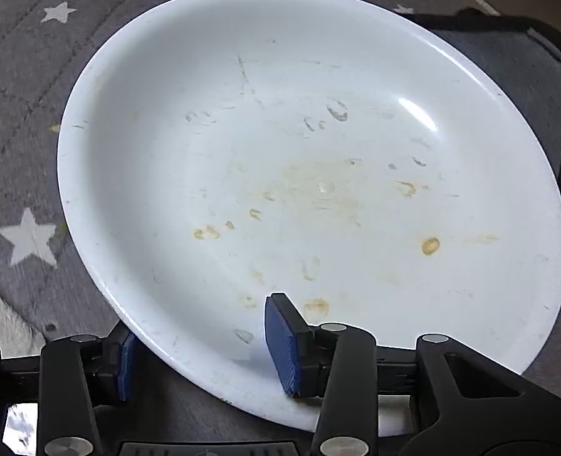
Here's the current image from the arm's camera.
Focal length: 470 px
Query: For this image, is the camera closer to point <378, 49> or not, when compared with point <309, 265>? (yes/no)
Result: no
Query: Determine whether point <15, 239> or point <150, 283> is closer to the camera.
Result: point <150, 283>
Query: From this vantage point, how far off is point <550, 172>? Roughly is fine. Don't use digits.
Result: one hundred ninety-five millimetres
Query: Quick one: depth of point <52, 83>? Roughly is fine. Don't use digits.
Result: two hundred twenty millimetres
